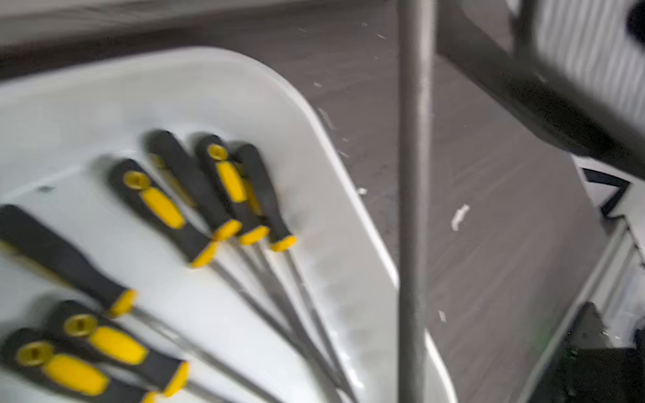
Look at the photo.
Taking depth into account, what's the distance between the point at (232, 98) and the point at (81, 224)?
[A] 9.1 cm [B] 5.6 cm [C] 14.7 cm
A
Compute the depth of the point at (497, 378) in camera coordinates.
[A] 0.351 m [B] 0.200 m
A
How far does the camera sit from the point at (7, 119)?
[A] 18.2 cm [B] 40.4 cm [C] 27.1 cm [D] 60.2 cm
A
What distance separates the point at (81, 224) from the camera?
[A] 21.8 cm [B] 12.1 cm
A
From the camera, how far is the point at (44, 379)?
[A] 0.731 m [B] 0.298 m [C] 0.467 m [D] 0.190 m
D
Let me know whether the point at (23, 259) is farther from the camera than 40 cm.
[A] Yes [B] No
B
